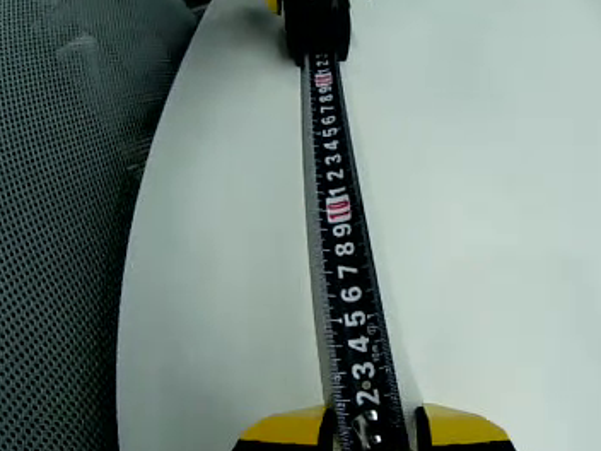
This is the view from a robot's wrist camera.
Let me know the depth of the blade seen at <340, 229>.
15.7cm
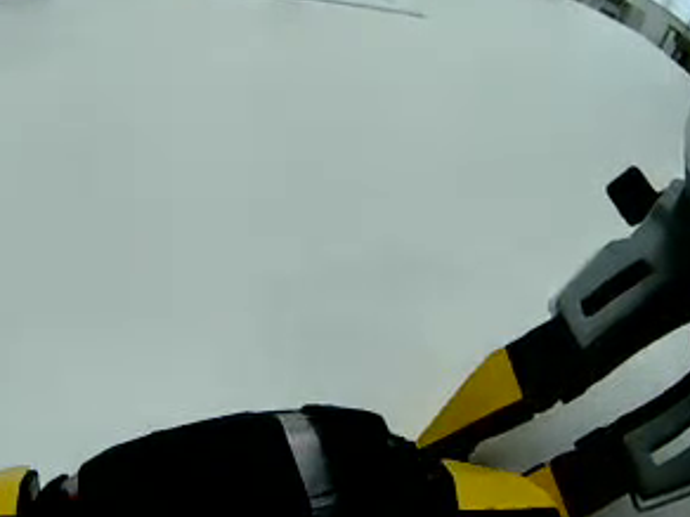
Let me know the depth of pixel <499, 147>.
33.6cm
